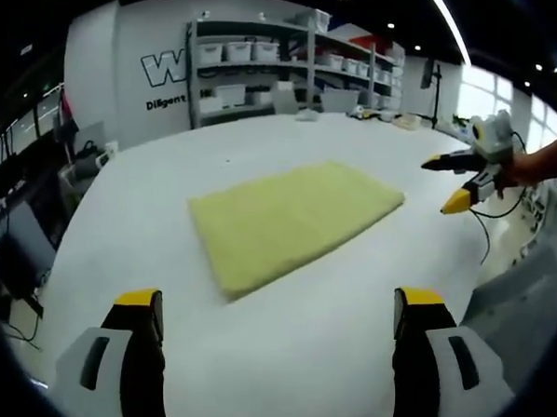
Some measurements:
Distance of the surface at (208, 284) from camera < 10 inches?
Yes
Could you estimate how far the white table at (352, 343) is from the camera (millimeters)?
148 millimeters
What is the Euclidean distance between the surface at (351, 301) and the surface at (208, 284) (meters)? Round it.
0.16 meters
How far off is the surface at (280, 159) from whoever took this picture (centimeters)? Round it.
51 centimeters
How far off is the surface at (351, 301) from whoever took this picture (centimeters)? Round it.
19 centimeters
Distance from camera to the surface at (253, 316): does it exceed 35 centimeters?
No
